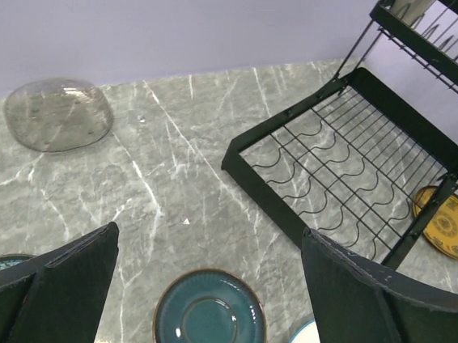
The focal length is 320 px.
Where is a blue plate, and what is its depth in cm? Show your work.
Position in the image: (209, 328)
Opposite edges: (153, 328), (265, 328)
Apparent size = 265 − 153 = 112 px
Real size ≈ 13.9 cm
Distance = focal length × real size ÷ apparent size = 320 × 13.9 ÷ 112 = 39.7 cm
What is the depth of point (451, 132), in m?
0.694
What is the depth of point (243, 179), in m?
0.469
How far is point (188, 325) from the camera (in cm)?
38.6
